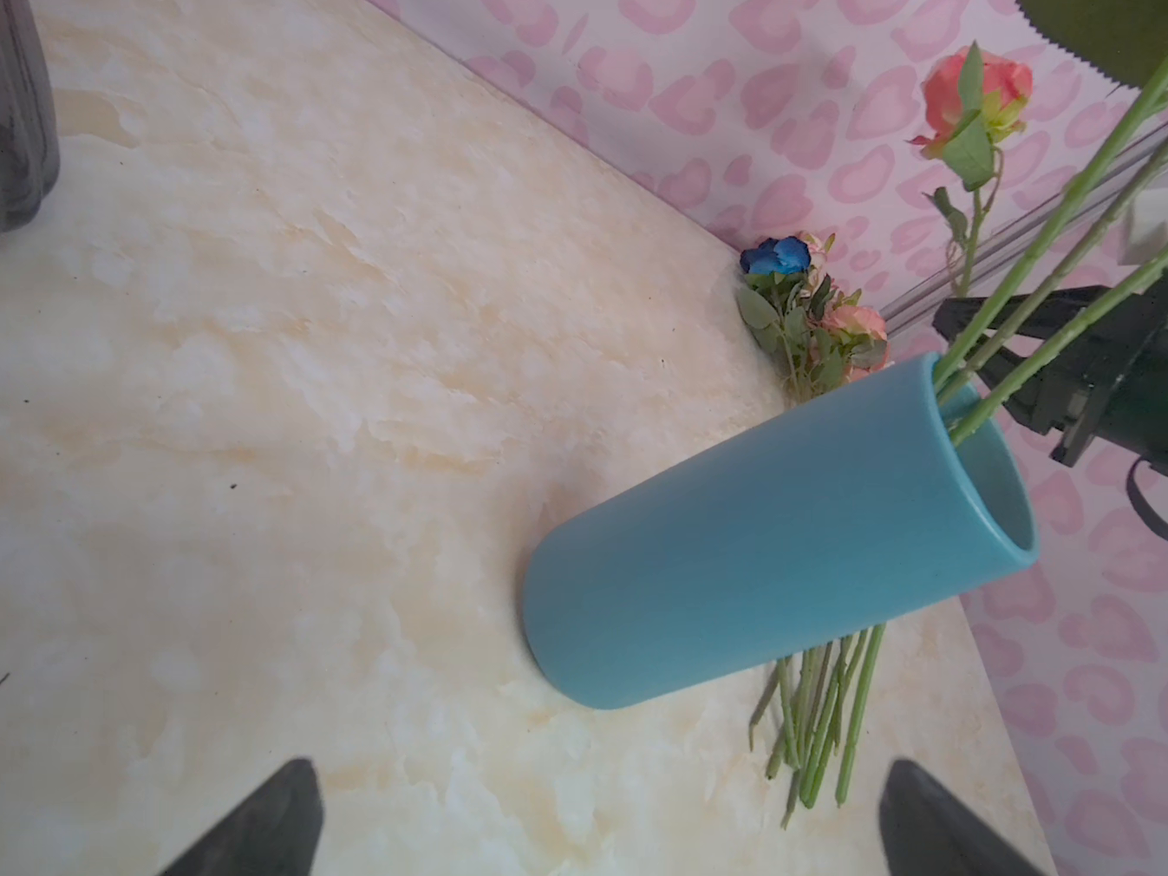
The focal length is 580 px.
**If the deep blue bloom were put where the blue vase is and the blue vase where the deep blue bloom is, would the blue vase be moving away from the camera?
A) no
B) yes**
B

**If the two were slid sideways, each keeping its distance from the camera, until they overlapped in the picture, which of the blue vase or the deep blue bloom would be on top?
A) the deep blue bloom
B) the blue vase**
B

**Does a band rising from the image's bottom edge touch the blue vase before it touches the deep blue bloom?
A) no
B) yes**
B

